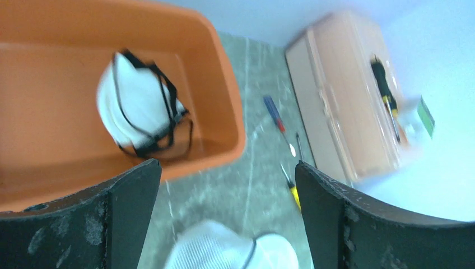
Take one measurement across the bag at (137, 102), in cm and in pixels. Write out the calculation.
Physical size ~ 16.7 cm
Edge pixels: (112, 58), (164, 149)
Apparent size = sqrt((164 - 112)**2 + (149 - 58)**2) = 105 px
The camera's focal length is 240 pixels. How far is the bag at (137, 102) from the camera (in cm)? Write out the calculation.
Depth = focal length * physical size / apparent size = 240 * 16.7 / 105 = 38.2 cm
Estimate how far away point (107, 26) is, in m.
0.383
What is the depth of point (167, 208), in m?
0.427
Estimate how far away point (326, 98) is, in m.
0.615
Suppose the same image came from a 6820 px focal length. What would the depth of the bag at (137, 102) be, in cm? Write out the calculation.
Depth = focal length * physical size / apparent size = 6820 * 16.7 / 105 = 1084.7 cm
